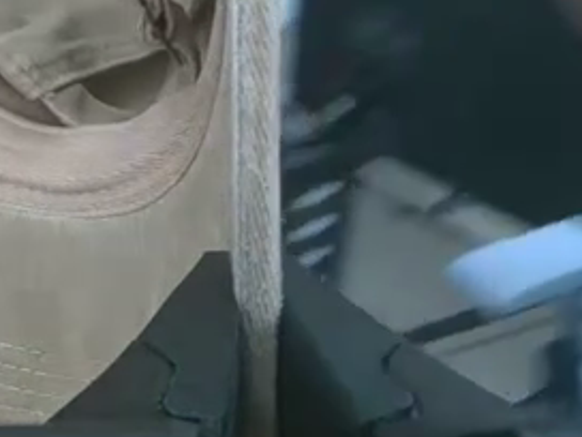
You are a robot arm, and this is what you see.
[request] Order the spot at pixel (7, 144) and the spot at pixel (221, 365) by distance to the camera: which is closest?
A: the spot at pixel (7, 144) B: the spot at pixel (221, 365)
[reply] B
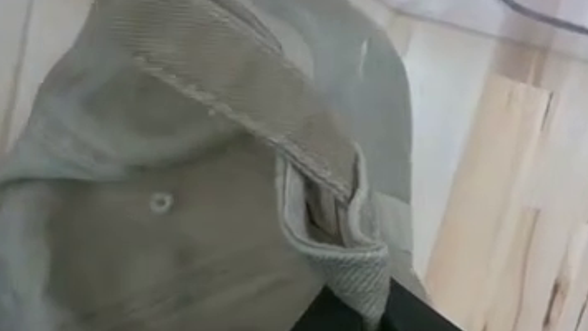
[request] Order the spot at pixel (482, 67) and the spot at pixel (244, 76) by distance to the camera: which is closest?
A: the spot at pixel (244, 76) B: the spot at pixel (482, 67)
[reply] A
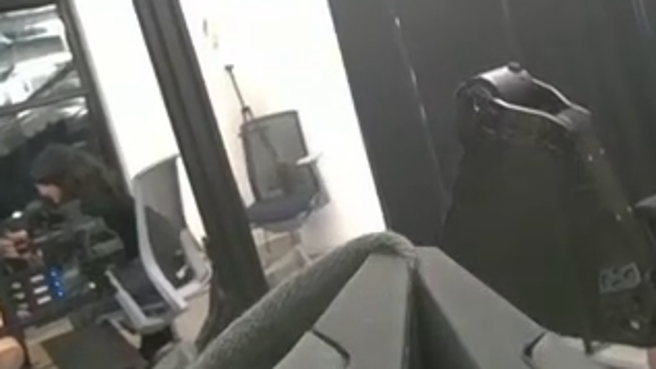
[request] Order the spot at pixel (388, 316) and the spot at pixel (274, 224) by distance to the camera: which is closest?
A: the spot at pixel (274, 224) B: the spot at pixel (388, 316)
[reply] B
